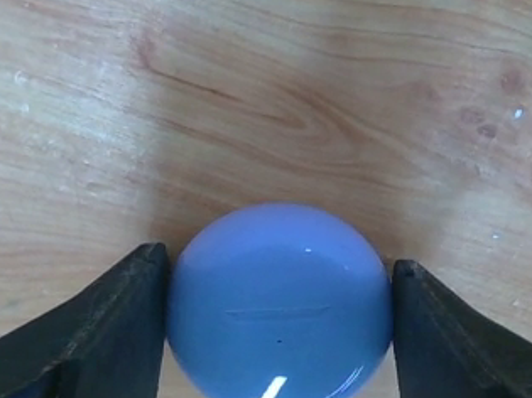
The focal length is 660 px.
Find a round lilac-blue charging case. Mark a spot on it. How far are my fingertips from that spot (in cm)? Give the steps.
Where the fingertips would meet: at (279, 272), depth ≈ 14.9 cm
Round lilac-blue charging case: at (276, 307), depth ≈ 13.3 cm
Forward = object depth - fingertip depth = 13.3 - 14.9 = -1.6 cm
Right of the fingertips ≈ -0.1 cm
Down from the fingertips ≈ 0.5 cm
Distance = √(forward² + right² + down²) = √((-1.6)² + (-0.1)² + 0.5²) = 1.7 cm
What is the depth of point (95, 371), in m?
0.09
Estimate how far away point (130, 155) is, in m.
0.14
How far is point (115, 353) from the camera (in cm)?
10.2
